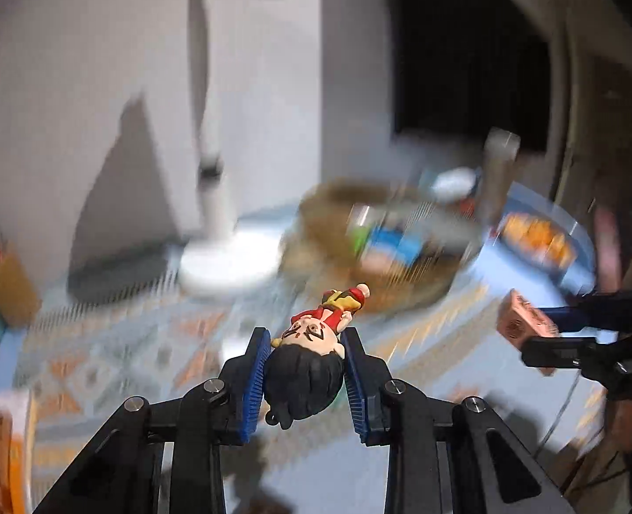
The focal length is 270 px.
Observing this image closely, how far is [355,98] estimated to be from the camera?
44.5cm

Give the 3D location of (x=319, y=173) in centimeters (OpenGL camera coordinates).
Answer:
(0.8, 15.9, -49.7)

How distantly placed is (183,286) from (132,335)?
10.3 cm

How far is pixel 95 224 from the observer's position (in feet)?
1.087

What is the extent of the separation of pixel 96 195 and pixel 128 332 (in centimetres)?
22.8

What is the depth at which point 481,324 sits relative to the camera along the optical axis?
0.278 meters

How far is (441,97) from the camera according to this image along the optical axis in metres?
0.400

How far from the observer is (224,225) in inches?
14.74

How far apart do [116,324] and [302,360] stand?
305 millimetres

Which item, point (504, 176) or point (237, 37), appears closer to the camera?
point (237, 37)

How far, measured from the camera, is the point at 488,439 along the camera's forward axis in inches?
2.01

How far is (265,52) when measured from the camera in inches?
13.11

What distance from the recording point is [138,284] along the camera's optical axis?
13.15 inches

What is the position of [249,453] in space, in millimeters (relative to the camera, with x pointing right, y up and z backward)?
(-51, -154, -167)

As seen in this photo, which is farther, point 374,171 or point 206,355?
point 374,171

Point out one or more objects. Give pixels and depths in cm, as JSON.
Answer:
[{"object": "small cartoon figurine", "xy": [310, 362], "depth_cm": 10.0}, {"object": "patterned tablecloth", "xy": [130, 359], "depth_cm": 23.0}]

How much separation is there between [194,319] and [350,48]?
0.509m

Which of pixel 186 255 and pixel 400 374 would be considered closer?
pixel 400 374
